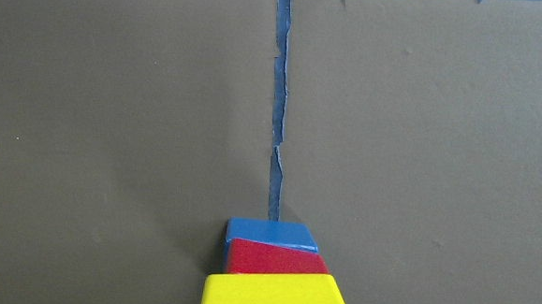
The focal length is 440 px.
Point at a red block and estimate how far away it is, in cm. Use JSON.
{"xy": [249, 256], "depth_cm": 21.8}
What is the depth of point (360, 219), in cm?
28.3
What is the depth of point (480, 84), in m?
0.281
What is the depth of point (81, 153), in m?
0.280
